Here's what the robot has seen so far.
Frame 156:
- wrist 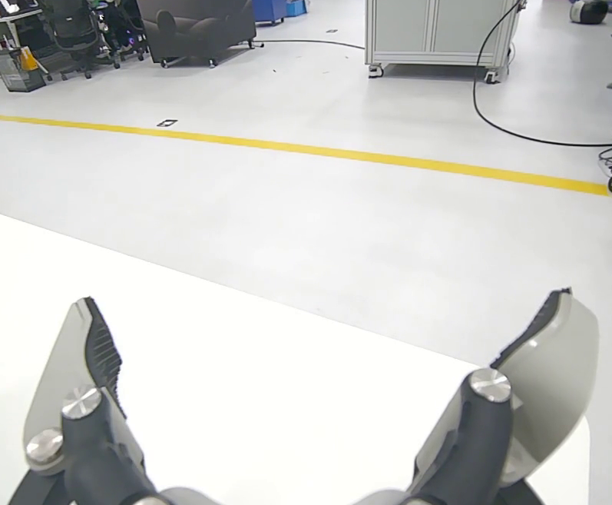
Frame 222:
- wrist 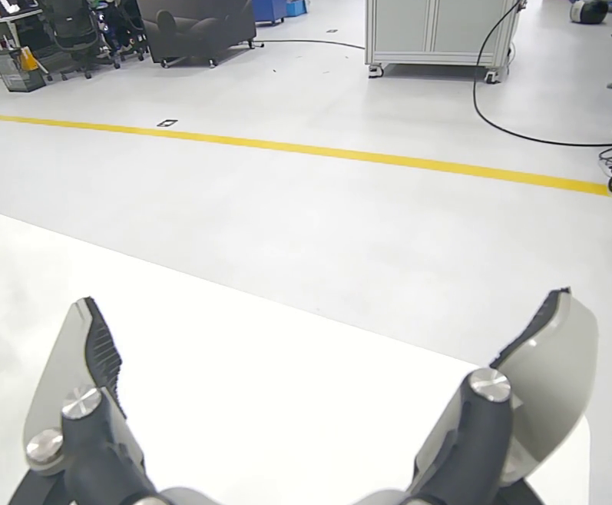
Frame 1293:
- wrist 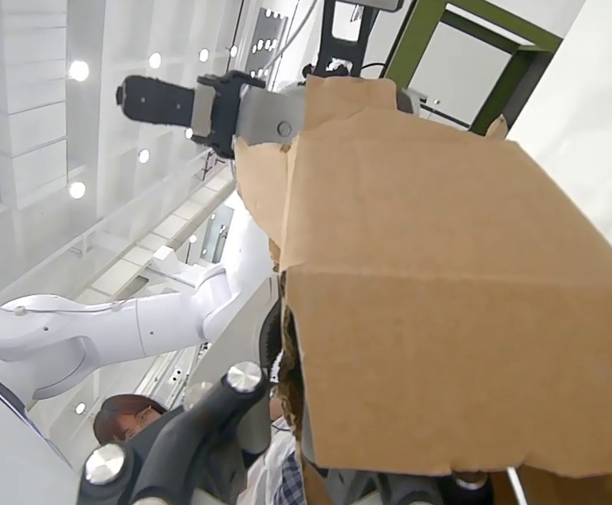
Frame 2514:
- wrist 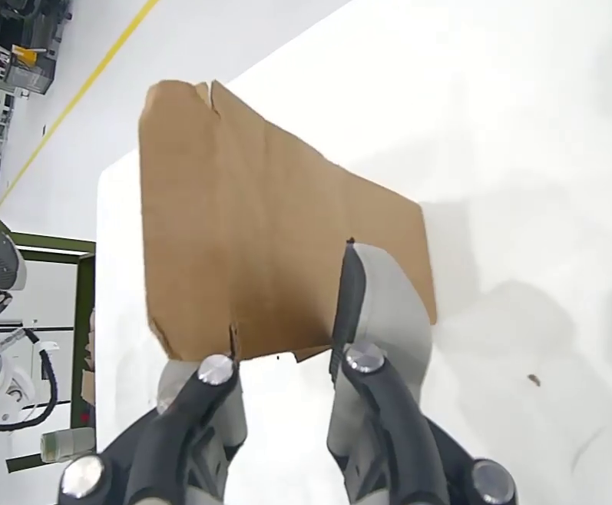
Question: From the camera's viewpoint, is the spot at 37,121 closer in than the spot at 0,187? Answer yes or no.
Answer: yes

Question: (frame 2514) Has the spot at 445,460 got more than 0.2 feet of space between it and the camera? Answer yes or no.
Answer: yes

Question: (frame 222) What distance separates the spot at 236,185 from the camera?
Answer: 5.9 feet

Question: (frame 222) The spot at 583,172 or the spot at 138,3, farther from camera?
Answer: the spot at 138,3

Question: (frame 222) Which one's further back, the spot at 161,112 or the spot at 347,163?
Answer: the spot at 161,112

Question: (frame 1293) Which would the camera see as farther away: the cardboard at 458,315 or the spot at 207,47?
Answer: the spot at 207,47

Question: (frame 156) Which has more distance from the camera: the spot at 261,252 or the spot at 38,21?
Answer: the spot at 38,21

